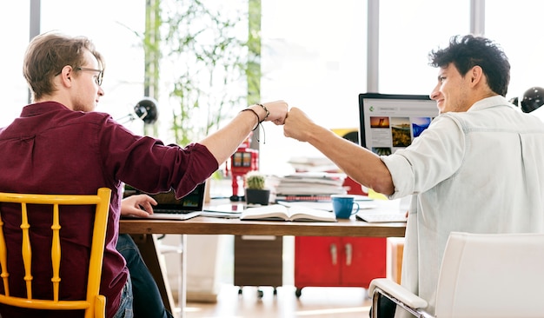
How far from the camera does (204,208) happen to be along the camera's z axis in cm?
234

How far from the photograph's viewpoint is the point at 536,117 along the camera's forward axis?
1.68 meters

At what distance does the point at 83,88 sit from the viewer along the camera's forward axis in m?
1.64

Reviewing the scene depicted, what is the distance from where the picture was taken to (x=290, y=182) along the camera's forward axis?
2.85 meters

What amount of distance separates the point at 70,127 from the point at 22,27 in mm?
3775

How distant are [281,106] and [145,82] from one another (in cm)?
301

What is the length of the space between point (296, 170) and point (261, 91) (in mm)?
1113

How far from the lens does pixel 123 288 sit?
1680 mm

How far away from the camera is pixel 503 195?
1.54 metres

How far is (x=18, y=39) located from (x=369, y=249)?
326 cm

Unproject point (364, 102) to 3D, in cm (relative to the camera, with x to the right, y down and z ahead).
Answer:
(42, -26, 267)

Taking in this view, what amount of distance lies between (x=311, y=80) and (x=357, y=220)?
9.04ft

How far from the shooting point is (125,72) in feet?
15.6

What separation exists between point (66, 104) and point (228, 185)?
279 centimetres

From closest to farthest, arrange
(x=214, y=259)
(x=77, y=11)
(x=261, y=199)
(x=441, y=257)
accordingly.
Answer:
(x=441, y=257), (x=261, y=199), (x=214, y=259), (x=77, y=11)

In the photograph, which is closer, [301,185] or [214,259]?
[301,185]

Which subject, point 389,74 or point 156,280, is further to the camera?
point 389,74

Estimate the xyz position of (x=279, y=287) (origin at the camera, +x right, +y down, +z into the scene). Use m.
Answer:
(0.05, 0.91, 4.19)

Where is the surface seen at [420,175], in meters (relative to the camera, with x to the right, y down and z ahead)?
(0.38, 0.04, 1.49)

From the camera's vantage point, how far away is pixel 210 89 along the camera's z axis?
4488 millimetres

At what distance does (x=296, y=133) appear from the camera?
1810mm

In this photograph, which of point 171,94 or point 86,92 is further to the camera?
point 171,94

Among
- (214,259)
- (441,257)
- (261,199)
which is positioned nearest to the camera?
(441,257)
